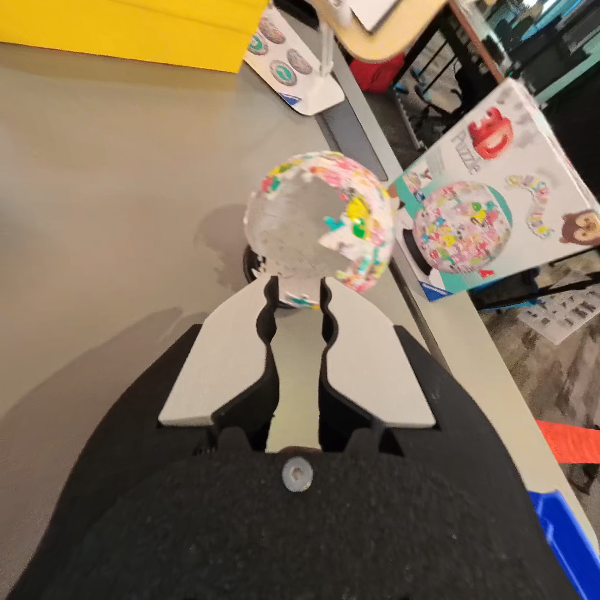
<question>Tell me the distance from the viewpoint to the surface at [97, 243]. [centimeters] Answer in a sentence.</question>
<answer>In camera coordinates, the surface at [97, 243] has a depth of 20.0 cm.</answer>
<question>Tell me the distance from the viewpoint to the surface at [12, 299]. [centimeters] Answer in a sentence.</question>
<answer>In camera coordinates, the surface at [12, 299] has a depth of 16.6 cm.</answer>
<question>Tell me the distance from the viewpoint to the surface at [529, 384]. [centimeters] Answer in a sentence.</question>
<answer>In camera coordinates, the surface at [529, 384] has a depth of 181.3 cm.</answer>
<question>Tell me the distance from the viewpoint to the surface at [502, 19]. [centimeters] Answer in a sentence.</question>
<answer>In camera coordinates, the surface at [502, 19] has a depth of 233.5 cm.</answer>
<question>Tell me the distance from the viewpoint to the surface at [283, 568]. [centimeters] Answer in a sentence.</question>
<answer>In camera coordinates, the surface at [283, 568] has a depth of 3.8 cm.</answer>
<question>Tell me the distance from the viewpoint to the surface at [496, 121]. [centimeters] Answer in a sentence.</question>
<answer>In camera coordinates, the surface at [496, 121] has a depth of 27.4 cm.</answer>
